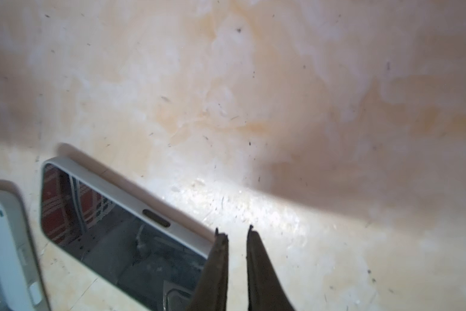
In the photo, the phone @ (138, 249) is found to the left of the gripper.
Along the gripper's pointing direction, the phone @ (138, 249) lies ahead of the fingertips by 1.3 in.
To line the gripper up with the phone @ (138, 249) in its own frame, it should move 2.8 in left and 1.8 in down.
